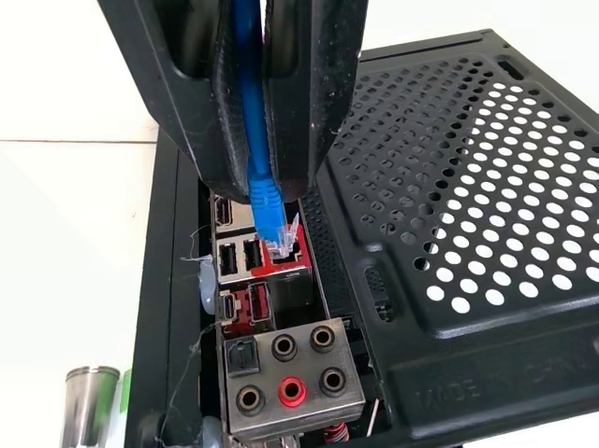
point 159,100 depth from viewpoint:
0.06 m
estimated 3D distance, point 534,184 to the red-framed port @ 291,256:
0.09 m
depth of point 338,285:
0.12 m
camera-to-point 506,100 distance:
0.17 m
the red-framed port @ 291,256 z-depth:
0.13 m
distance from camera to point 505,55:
0.19 m
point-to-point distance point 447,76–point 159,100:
0.16 m
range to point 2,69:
0.18 m
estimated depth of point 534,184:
0.13 m
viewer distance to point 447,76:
0.18 m
